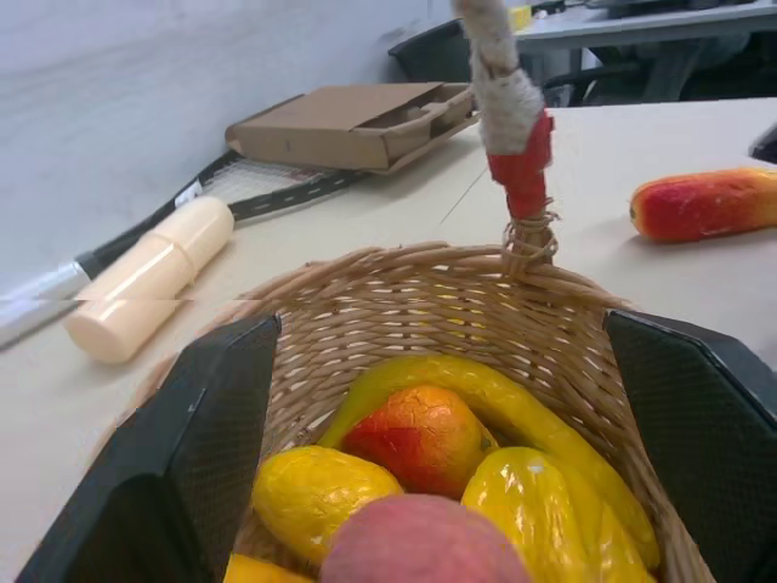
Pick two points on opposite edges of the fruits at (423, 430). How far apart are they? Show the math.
Real size ~ 4.4 cm
Edges: (395, 476), (449, 391)
Size in the image = sqrt((449 - 395)**2 + (476 - 391)**2) = 101 px
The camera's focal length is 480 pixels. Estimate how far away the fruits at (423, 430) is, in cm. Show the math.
Depth = focal length * real size / size in the image = 480 * 4.4 / 101 = 20.9 cm
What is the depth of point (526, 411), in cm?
21.1
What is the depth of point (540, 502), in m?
0.169
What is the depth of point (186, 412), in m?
0.063
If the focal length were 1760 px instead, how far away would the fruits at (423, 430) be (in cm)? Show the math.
Depth = focal length * real size / size in the image = 1760 * 4.4 / 101 = 76.7 cm
